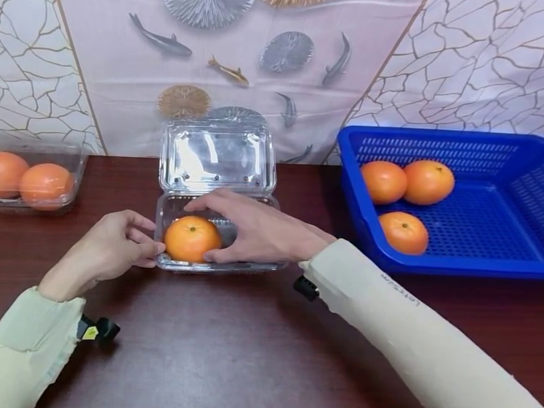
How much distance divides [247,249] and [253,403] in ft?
0.63

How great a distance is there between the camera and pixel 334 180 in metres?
0.66

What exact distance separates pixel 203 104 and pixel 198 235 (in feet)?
0.73

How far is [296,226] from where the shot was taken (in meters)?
0.39

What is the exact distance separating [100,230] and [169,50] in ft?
0.86

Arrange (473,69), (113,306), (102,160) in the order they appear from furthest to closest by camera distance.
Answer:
(102,160)
(473,69)
(113,306)

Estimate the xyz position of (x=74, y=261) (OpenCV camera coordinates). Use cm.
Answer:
(-18.7, 6.2, 30.9)

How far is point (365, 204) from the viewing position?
48.2cm

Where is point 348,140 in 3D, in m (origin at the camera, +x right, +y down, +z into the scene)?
(0.112, -0.107, 0.564)

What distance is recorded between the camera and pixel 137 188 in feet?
1.91

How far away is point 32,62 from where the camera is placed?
15.65 inches

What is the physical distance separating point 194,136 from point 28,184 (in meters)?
0.26

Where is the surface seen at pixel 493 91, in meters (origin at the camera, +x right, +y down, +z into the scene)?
(0.299, -0.173, 0.555)

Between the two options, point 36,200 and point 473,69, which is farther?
point 473,69

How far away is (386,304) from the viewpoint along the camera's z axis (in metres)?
0.35

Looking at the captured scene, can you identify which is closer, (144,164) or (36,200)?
(36,200)

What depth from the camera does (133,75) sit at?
448 millimetres

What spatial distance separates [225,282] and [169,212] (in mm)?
139

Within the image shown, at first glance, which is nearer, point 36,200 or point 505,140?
point 36,200

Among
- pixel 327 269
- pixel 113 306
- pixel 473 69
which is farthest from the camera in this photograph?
pixel 473 69

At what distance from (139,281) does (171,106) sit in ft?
0.94

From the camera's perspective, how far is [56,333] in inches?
11.52

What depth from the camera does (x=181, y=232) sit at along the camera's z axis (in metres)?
0.44
